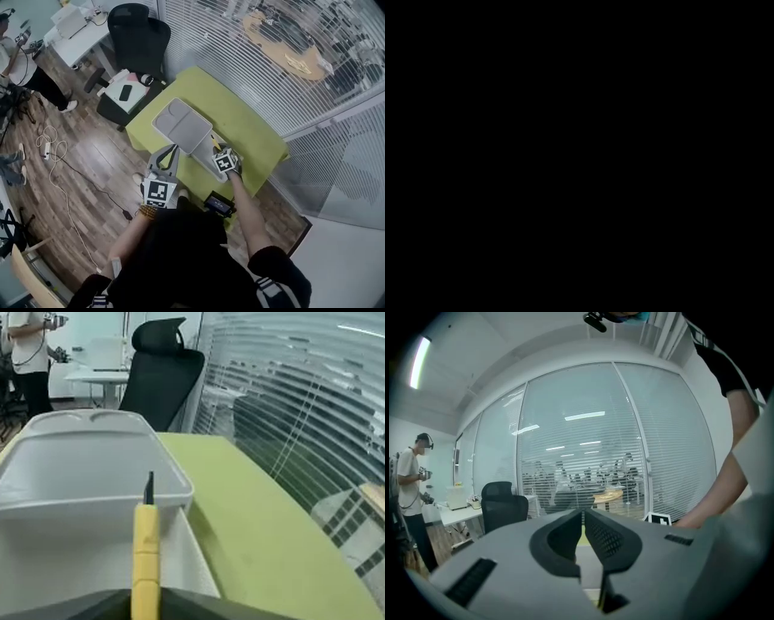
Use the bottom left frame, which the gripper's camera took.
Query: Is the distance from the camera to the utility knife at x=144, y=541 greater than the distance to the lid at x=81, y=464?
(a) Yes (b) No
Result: b
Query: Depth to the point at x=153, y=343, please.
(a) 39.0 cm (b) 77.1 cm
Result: b
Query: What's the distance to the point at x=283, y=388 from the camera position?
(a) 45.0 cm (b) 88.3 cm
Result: a
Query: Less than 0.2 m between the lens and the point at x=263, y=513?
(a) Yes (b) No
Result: b
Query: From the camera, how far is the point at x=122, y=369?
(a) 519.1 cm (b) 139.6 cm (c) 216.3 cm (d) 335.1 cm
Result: b
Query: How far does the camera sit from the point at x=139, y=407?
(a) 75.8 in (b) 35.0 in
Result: b
